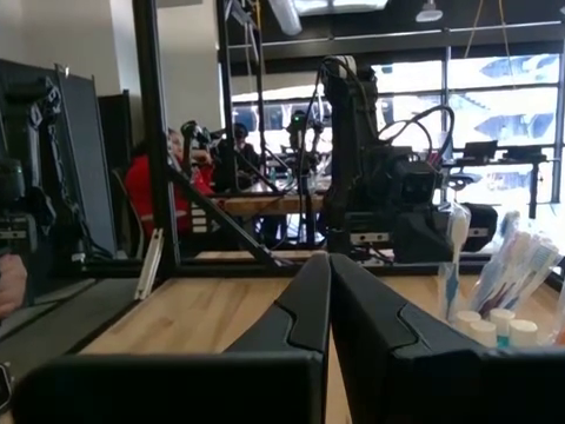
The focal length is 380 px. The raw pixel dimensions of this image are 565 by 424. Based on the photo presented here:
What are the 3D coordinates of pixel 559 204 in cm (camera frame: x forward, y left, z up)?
(388.9, -292.0, 8.1)

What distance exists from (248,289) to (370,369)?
0.670 m

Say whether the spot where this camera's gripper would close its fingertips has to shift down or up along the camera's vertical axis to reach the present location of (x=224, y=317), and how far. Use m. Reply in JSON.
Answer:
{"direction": "down", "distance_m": 0.149}

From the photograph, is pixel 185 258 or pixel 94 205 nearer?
pixel 185 258

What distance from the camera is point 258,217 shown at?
1.866m

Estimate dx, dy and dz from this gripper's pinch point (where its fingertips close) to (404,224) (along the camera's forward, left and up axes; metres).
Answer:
(0.319, -0.123, 0.004)

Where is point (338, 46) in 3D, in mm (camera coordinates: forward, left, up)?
(4356, -646, 1899)

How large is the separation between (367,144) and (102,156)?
3.467 metres

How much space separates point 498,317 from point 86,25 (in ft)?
12.718

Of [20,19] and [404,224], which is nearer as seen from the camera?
[404,224]

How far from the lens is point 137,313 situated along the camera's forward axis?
0.646 m

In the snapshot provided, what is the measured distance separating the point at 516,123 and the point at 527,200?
924 mm

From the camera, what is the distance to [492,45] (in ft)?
13.173

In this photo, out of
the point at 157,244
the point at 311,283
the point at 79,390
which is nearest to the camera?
the point at 79,390

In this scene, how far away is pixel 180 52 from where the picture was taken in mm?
3621

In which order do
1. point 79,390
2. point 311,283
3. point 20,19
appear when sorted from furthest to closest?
1. point 20,19
2. point 311,283
3. point 79,390

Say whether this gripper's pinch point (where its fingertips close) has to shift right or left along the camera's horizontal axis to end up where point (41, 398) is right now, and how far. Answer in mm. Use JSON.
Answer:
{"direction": "left", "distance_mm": 37}

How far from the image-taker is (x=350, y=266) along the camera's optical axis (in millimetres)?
95

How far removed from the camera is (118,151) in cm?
358.3

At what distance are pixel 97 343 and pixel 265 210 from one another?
1.246m

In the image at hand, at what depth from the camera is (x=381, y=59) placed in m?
4.247

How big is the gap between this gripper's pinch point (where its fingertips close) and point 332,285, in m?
0.020

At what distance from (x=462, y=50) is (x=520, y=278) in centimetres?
451.5

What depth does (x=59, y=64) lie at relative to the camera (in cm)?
320.6

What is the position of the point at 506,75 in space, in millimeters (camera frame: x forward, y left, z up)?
(3997, -2419, 1466)

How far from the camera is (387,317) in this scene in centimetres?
6.8

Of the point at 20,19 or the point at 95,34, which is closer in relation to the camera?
the point at 20,19
